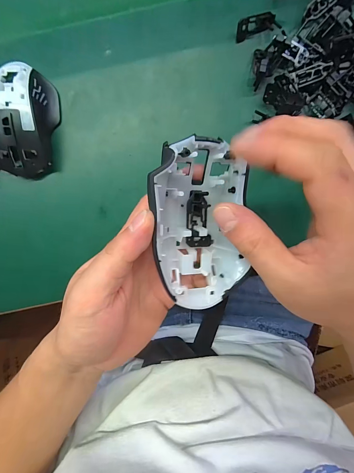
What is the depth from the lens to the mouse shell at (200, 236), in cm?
18.9
